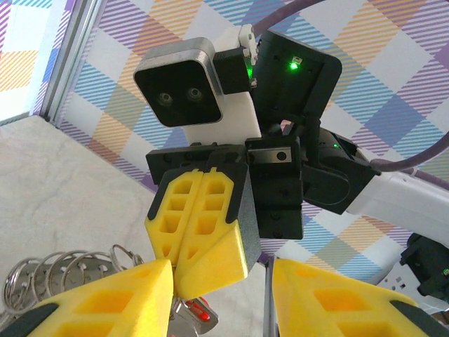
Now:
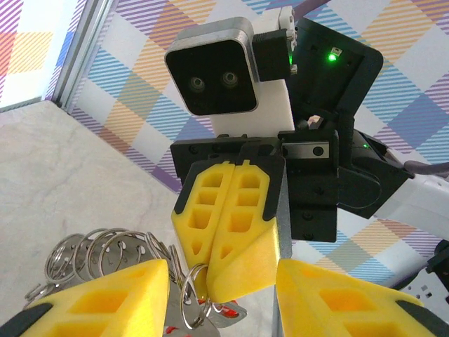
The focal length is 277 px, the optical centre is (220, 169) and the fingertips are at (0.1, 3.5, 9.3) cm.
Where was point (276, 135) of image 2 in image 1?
[243, 142]
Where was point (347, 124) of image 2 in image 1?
[314, 126]
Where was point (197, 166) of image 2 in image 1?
[169, 174]
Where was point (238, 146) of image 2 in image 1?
[207, 154]
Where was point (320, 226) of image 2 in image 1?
[287, 225]
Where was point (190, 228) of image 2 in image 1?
[161, 233]
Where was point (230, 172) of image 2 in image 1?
[199, 179]
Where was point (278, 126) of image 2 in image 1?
[245, 133]
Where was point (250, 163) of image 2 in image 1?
[216, 170]
